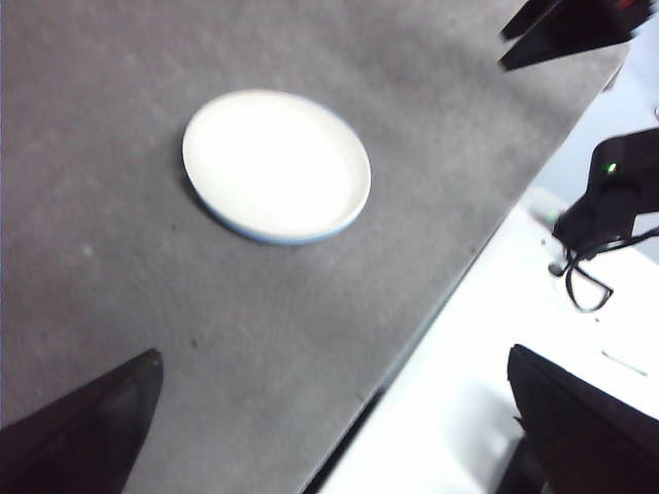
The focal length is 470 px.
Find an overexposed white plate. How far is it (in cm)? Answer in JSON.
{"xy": [275, 166], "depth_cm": 52.7}
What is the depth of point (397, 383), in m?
0.45
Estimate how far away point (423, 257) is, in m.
0.52
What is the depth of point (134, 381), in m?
0.11
